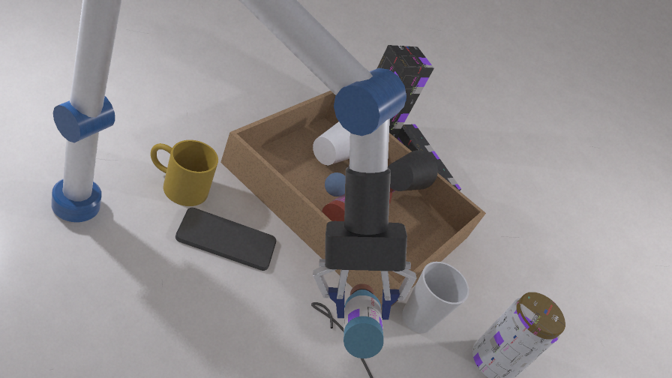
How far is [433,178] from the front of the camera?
46.22 inches

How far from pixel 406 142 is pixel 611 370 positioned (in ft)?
1.938

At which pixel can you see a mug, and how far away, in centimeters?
[182, 179], 98.6 centimeters

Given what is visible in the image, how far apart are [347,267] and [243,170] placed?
48.3 centimetres

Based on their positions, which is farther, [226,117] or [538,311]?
[226,117]

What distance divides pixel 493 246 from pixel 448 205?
0.126 metres

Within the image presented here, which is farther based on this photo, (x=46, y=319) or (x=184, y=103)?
(x=184, y=103)

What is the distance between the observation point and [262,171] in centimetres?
106.3

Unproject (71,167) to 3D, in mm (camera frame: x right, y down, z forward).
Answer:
(-371, -30, 868)

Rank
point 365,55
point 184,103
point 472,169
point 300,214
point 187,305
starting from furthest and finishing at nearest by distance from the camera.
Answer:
point 365,55
point 472,169
point 184,103
point 300,214
point 187,305

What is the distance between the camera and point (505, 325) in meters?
0.942

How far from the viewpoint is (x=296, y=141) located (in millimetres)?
1238

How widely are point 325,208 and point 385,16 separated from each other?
88.1 cm

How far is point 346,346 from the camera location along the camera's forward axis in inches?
25.79

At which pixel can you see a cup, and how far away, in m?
(427, 304), 0.954 m

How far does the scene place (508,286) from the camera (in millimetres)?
1162

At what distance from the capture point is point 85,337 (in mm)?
812

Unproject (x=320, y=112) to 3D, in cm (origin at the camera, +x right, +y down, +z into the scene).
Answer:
(-3.2, -15.9, 129.2)

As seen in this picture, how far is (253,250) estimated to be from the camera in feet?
3.285

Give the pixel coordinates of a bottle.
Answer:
(363,322)
